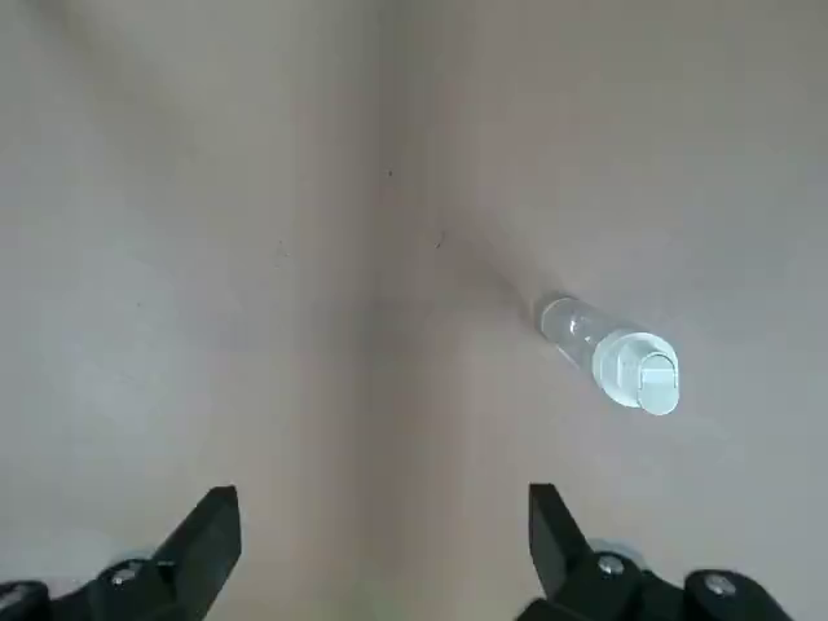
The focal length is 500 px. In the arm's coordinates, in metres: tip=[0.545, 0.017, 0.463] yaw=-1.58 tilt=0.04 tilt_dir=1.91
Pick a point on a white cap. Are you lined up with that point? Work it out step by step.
White cap: pixel (634, 362)
Spot straight below the gripper: (425, 308)
Error right in the picture ≈ 0.159 m
Error up in the picture ≈ -0.012 m
Picture right, in the arm's axes = (cos(yaw), sin(yaw)) = (cos(-1.58), sin(-1.58)) = (-0.009, -1.000)
Picture up, in the arm's axes = (-sin(yaw), cos(yaw)) = (1.000, -0.009)
Move = error right × picture right + error up × picture up = 0.159 × (-0.009, -1.000) + (-0.012) × (1.000, -0.009) = (-0.013, -0.159) m
New position = tip + move = (0.545, 0.017) + (-0.013, -0.159) = (0.532, -0.142) m
Distance to move = √((-0.013)² + (-0.159)²) = 0.160 m
Lined up (within 0.02 m)? 0.160 ≥ 0.02, so no
